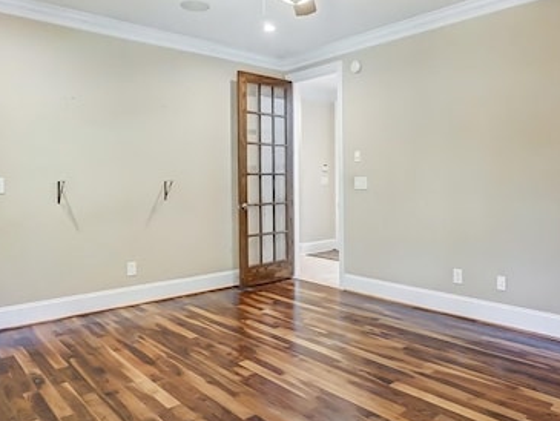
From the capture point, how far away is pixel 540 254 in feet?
11.5

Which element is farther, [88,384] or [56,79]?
[56,79]

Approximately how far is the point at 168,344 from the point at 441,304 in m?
2.34

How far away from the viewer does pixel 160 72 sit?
16.1ft

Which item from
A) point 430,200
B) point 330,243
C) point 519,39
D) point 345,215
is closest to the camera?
point 519,39

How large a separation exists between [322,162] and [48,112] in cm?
467

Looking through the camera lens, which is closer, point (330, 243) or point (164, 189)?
point (164, 189)

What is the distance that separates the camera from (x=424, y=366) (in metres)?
3.05

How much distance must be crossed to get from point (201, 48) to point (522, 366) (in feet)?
13.9

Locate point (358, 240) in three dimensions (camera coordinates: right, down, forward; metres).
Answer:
(0.85, 0.31, 5.05)

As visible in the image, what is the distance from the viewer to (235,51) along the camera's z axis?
211 inches

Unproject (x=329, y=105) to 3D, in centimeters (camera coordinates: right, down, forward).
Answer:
(87, -183, 808)

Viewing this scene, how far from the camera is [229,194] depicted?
18.0ft

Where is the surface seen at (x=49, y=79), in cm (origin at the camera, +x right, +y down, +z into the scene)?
(-197, -115, 429)

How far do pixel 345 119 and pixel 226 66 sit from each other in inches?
58.5

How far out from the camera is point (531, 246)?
3559 millimetres

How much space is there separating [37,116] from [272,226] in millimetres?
2723

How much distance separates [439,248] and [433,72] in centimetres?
161

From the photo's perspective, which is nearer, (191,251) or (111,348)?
(111,348)

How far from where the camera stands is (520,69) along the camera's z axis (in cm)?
354

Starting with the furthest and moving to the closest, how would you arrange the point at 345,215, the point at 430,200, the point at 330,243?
1. the point at 330,243
2. the point at 345,215
3. the point at 430,200

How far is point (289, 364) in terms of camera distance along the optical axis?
10.4 ft

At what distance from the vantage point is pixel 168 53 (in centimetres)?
494
